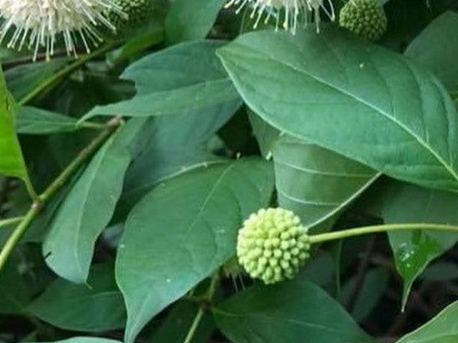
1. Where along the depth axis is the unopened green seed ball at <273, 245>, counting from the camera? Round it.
28 cm
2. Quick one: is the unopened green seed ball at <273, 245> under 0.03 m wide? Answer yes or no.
Yes
